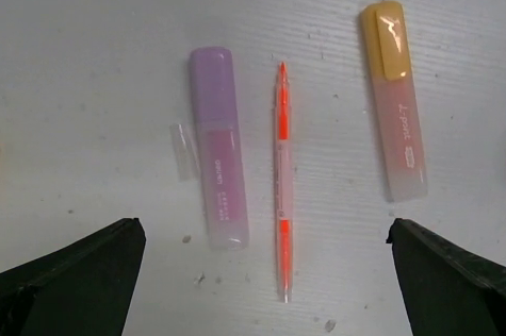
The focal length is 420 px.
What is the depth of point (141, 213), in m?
0.25
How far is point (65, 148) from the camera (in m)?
0.24
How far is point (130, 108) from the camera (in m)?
0.24
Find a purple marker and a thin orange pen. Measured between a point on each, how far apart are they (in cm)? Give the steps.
Purple marker: pixel (213, 96), depth ≈ 23.3 cm
Thin orange pen: pixel (282, 108), depth ≈ 24.7 cm
Gap in the image plane ≈ 3.9 cm
Depth gap = 24.7 − 23.3 = 1.4 cm
Distance = √(gap in the image plane² + depth gap²) = √(3.9² + 1.4²) = 4.1 cm
